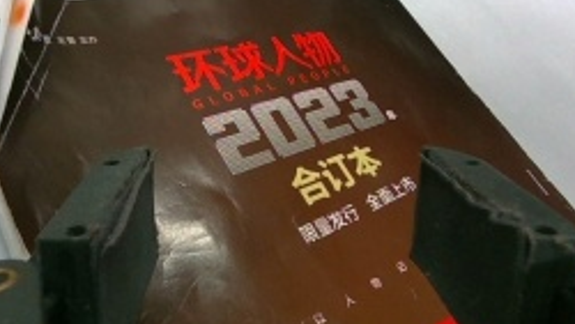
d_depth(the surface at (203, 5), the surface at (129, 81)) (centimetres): 3.6
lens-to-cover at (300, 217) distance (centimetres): 16.3
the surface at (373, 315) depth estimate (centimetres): 15.6
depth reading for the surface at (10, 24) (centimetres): 12.4
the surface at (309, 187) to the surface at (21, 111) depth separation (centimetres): 4.1
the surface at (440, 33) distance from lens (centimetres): 27.5
